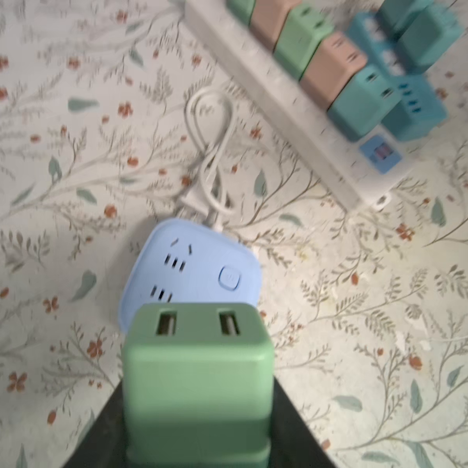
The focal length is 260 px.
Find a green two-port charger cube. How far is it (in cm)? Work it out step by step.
Pixel: (197, 356)
Edges: (123, 385), (272, 385)
Span in pixels = 272 - 123 = 149 px
Physical span ≈ 3.9 cm
Depth = focal length × physical span / span in pixels = 260 × 3.9 / 149 = 6.8 cm
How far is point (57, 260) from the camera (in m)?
0.23
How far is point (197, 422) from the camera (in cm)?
6.8
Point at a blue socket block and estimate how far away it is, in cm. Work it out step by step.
Pixel: (419, 112)
Edges: (352, 21), (426, 135)
Span in pixels = √((426 - 352)² + (135 - 21)²) = 136 px
Physical span ≈ 15.9 cm
Depth = focal length × physical span / span in pixels = 260 × 15.9 / 136 = 30.4 cm
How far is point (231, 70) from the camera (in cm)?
30.2
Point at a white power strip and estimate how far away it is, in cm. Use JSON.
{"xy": [358, 184], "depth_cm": 24.5}
